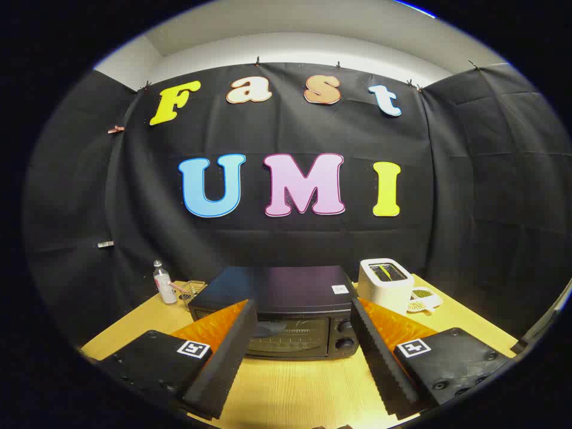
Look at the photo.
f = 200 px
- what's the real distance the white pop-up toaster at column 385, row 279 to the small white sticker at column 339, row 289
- 188mm
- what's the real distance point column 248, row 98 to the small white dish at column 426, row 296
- 1236mm
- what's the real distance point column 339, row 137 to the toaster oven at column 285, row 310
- 868mm
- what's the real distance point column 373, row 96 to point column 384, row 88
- 145mm
